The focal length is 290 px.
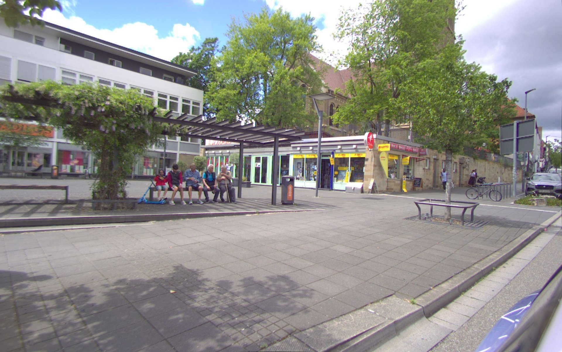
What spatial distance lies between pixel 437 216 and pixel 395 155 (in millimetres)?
11643

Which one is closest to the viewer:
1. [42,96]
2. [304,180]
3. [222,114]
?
[42,96]

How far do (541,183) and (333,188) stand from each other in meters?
13.1

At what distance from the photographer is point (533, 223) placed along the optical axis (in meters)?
8.69

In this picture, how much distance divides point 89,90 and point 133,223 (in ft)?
10.7

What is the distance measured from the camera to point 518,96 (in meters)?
49.9

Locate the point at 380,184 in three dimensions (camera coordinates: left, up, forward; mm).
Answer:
(-6680, -763, 18873)

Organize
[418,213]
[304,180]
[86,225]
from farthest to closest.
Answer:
[304,180] → [418,213] → [86,225]

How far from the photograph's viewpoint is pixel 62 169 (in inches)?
1076

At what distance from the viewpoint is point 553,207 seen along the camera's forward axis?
13076mm

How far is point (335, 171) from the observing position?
68.0ft

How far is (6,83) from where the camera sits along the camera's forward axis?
6.34 meters

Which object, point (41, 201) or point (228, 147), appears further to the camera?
point (228, 147)

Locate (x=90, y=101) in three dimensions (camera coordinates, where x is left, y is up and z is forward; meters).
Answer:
(4.40, 1.60, 6.82)

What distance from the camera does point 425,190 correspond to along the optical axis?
2061cm

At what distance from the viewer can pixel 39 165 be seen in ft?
85.4

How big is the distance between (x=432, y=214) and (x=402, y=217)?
1.69 m

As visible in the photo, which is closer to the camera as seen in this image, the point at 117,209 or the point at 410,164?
the point at 117,209

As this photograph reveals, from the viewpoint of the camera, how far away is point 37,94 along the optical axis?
652 cm

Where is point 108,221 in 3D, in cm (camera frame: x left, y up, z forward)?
(368, -102, 636)

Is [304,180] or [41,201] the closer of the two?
[41,201]

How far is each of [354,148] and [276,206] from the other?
11932 millimetres

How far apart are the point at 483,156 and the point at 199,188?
3275cm
